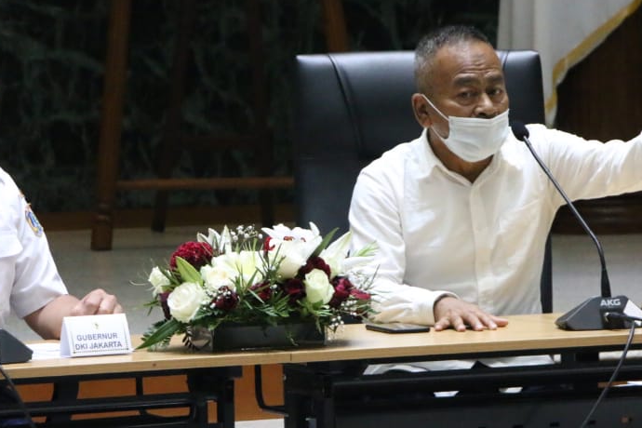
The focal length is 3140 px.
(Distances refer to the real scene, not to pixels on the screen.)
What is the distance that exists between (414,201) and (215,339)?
1351 millimetres

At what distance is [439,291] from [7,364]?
129cm

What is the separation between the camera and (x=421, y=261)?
5.93 m

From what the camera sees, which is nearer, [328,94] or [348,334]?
[348,334]

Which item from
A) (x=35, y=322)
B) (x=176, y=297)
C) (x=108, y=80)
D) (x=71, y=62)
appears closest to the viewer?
(x=176, y=297)

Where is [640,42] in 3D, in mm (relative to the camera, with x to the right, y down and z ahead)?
(1192, -640, 11701)

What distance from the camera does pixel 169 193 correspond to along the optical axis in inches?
533

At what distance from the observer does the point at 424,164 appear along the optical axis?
5928 millimetres

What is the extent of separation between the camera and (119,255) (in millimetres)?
10809

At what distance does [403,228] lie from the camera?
5926mm

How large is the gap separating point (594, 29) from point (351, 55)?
5.03 m

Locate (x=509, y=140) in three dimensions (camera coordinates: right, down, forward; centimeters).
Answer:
(36, -14, 603)

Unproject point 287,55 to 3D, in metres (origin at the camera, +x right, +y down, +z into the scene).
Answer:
(-0.14, -0.69, 13.72)

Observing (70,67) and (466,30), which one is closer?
(466,30)

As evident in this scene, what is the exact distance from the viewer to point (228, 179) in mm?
11422

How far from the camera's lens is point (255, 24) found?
12071 millimetres

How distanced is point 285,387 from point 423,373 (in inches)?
9.3

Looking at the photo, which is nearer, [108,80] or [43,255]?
[43,255]

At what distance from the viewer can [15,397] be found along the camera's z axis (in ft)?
14.3

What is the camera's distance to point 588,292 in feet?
28.7

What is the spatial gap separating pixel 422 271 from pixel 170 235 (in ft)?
21.0

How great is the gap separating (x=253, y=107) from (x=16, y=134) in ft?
3.39

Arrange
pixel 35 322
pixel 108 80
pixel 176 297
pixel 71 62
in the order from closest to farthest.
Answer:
1. pixel 176 297
2. pixel 35 322
3. pixel 108 80
4. pixel 71 62
